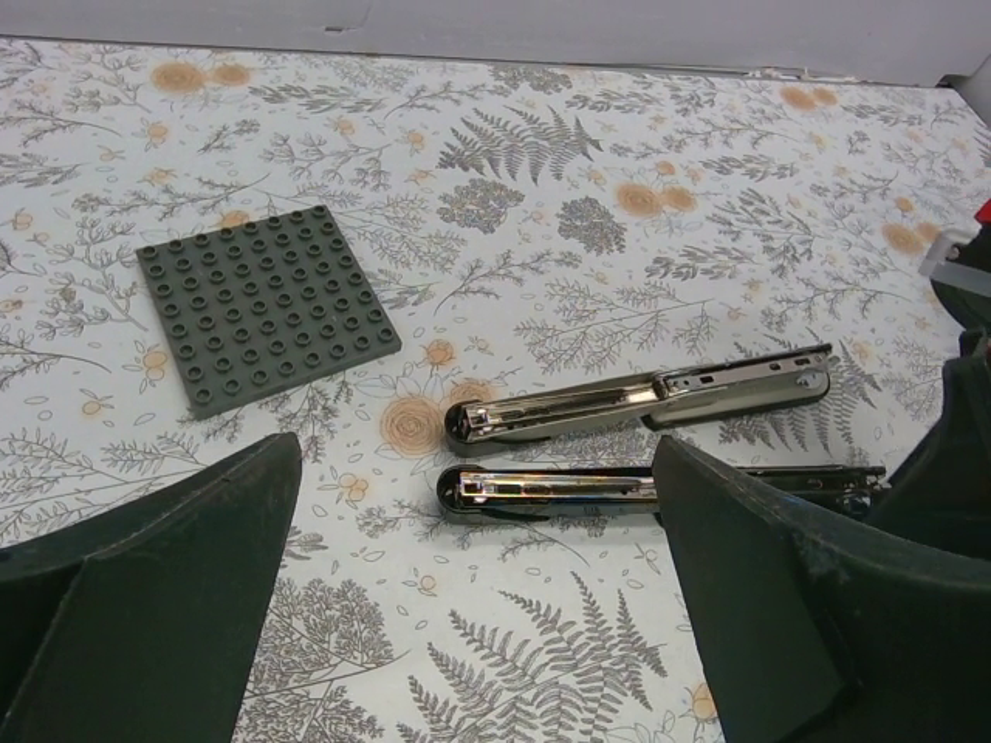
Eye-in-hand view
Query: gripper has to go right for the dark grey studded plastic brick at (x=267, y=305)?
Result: no
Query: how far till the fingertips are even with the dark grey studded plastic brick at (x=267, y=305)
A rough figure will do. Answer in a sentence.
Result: Ignoring sideways offset, the dark grey studded plastic brick at (x=267, y=305) is ahead of the fingertips along the gripper's pointing direction by 19 cm.
